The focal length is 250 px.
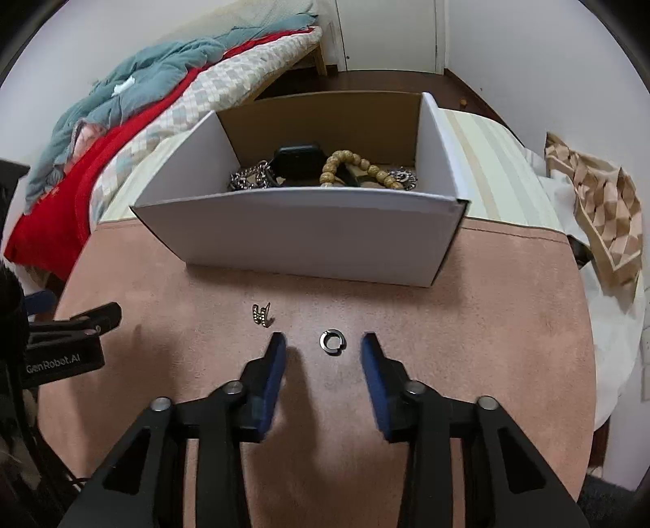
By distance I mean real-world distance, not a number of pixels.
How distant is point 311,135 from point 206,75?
0.656m

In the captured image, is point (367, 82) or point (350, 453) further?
point (367, 82)

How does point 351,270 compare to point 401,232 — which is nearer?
point 401,232

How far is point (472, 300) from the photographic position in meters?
0.132

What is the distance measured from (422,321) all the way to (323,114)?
6.53 inches

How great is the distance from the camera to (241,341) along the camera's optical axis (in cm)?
14.2

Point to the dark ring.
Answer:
[332, 342]

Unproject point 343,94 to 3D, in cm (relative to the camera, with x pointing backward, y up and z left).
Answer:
(-14.9, 13.4, -1.5)

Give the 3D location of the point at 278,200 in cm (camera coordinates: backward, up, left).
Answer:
(-10.0, 3.1, 1.8)

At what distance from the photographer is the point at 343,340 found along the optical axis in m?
0.132

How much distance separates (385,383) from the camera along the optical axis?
0.255ft

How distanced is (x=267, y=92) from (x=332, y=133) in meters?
1.969

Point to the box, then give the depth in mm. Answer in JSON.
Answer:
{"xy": [300, 239], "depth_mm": 122}

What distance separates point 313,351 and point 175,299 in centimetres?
11.4

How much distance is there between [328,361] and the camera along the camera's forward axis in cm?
12.9

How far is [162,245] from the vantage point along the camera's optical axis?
198 millimetres

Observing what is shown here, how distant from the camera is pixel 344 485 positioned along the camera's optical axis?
0.094 m

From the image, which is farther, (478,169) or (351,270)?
(478,169)

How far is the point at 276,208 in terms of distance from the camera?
104 mm
